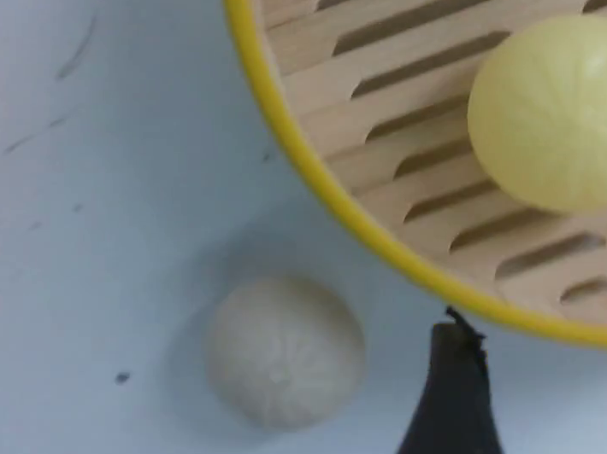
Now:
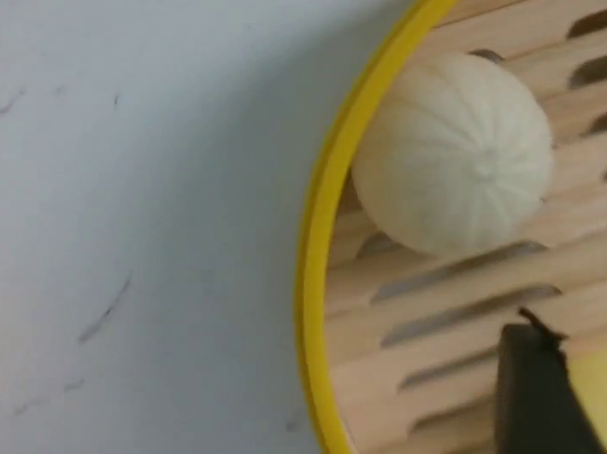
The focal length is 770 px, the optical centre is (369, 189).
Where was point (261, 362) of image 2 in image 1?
[229, 97]
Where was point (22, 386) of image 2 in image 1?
[11, 125]
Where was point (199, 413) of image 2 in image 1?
[175, 148]
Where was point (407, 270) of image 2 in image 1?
out of view
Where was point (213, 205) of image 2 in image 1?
out of view
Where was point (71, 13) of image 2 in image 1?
out of view
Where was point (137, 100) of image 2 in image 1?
out of view
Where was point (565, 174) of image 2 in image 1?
out of view
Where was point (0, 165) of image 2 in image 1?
out of view
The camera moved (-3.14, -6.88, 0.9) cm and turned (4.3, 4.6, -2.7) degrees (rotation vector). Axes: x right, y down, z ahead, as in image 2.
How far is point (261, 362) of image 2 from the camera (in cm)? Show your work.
Same point in image 1: (229, 97)
Lens distortion: small
Without the rotation = (229, 97) rotated by (-4.3, -4.6, 2.7) degrees = (168, 146)
Shift in y = 146 - 362 = -216 px
Pixels from centre = 146 - 189 = -43 px
Depth = (focal length × move down - pixels from centre × move ahead) / shift = (770 × (-6.88) - (-43) × 0.9) / (-216) = (-5297.6 - (-38.7)) / (-216) = -5258.9 / (-216) = 24.3 cm
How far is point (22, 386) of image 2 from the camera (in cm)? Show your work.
Same point in image 1: (11, 125)
Lens distortion: small
Without the rotation = (11, 125) rotated by (-4.3, -4.6, 2.7) degrees = (-63, 163)
Shift in y = 163 - 386 = -223 px
Pixels from centre = 163 - 189 = -26 px
Depth = (focal length × move down - pixels from centre × move ahead) / shift = (770 × (-6.88) - (-26) × 0.9) / (-223) = (-5297.6 - (-23.4)) / (-223) = -5274.2 / (-223) = 23.7 cm
